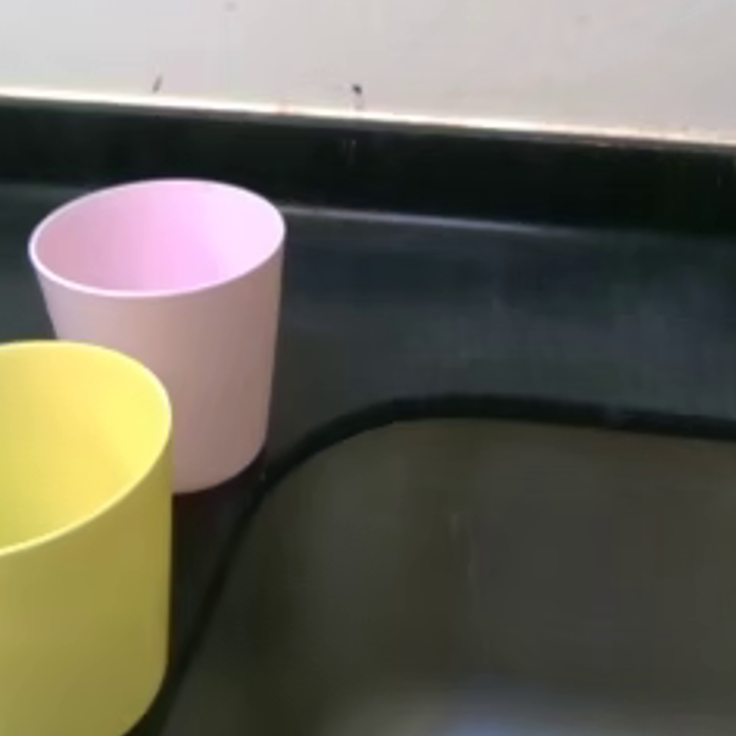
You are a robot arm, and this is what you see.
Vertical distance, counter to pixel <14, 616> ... 6.3 centimeters
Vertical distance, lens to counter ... 22.8 centimeters
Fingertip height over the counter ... 14.9 centimeters
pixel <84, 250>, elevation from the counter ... 7.1 centimeters
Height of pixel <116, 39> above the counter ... 8.0 centimeters
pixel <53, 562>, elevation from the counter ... 7.5 centimeters
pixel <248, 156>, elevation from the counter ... 2.9 centimeters
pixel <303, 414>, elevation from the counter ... 0.0 centimeters
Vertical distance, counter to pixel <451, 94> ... 6.2 centimeters
